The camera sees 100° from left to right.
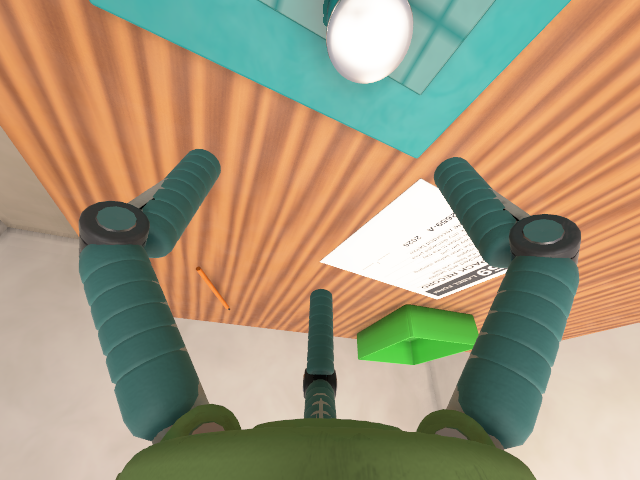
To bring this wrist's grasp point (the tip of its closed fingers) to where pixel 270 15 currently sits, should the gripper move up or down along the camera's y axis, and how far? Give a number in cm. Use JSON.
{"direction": "up", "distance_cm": 19.4}

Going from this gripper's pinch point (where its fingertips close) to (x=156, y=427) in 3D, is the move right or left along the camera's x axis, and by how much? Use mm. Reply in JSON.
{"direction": "left", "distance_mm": 32}

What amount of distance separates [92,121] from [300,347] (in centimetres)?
197.7

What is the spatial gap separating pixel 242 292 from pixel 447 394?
2064 mm

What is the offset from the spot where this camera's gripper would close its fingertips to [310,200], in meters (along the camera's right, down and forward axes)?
(-0.018, -0.058, 0.324)

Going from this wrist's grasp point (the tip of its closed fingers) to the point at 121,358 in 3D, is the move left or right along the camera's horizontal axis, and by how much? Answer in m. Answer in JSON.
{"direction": "left", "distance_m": 0.041}

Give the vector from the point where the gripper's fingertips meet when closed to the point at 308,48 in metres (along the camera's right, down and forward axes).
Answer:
(-0.014, -0.179, 0.134)

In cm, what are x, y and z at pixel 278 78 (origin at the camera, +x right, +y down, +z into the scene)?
(-4.4, -17.3, 28.7)

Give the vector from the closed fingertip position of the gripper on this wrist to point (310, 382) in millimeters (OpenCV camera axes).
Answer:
(-7, 78, 1)

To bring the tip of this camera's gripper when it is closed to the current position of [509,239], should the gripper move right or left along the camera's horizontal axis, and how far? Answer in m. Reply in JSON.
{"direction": "right", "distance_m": 0.047}

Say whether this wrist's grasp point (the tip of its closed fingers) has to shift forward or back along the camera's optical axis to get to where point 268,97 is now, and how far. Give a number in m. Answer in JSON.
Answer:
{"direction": "forward", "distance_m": 0.183}

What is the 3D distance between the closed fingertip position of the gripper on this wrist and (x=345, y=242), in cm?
42.4

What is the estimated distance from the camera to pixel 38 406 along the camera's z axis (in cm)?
144.7

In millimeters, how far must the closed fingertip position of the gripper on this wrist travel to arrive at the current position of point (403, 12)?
178

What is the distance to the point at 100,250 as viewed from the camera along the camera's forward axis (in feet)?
0.199

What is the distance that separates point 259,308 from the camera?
88.8cm

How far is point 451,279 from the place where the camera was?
2.215 feet

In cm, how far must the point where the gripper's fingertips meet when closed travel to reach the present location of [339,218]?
36.5

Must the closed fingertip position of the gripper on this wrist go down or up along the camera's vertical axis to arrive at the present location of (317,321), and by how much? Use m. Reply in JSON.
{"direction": "down", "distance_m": 0.054}

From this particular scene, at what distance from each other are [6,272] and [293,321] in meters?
2.037
